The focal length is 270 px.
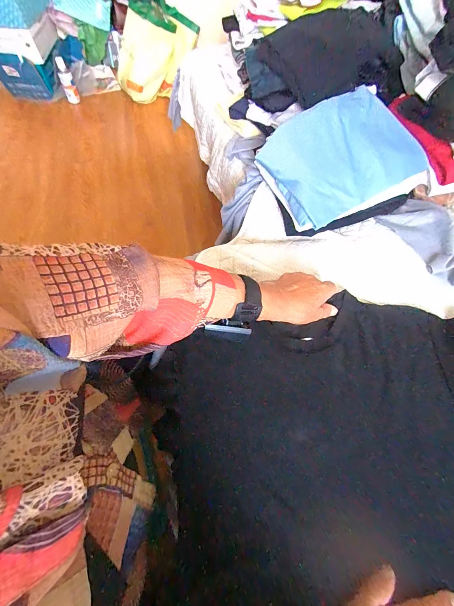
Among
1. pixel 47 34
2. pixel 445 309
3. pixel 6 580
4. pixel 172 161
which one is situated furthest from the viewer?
pixel 47 34

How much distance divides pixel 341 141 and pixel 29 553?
0.646m

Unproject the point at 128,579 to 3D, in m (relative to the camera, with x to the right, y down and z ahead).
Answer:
(-0.106, 0.297, 0.286)

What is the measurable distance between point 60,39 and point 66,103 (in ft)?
0.980

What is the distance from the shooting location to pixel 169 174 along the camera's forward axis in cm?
126.3

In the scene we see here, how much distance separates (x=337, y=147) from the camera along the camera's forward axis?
0.489m

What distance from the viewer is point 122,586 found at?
276 mm

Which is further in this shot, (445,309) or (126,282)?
(445,309)

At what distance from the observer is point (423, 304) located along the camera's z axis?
17.07 inches

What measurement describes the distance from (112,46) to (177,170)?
982mm

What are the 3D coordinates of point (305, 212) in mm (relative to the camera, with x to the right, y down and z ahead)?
(139, -161, 474)

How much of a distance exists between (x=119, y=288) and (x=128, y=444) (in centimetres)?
23.9

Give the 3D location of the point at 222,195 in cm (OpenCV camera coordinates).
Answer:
(-1.4, -30.8, 76.2)

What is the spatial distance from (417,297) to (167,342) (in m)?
0.412

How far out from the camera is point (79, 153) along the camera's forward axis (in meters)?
1.269

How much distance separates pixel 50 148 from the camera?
125.3cm

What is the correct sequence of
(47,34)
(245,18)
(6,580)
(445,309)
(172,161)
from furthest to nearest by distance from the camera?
(47,34) > (172,161) > (245,18) > (445,309) > (6,580)

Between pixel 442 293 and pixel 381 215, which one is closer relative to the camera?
pixel 442 293

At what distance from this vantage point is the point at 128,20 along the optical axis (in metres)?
1.341

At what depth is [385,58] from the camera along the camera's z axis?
1.815 feet

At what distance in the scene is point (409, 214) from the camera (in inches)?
20.66

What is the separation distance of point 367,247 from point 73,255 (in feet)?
1.626

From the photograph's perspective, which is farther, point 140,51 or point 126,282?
point 140,51
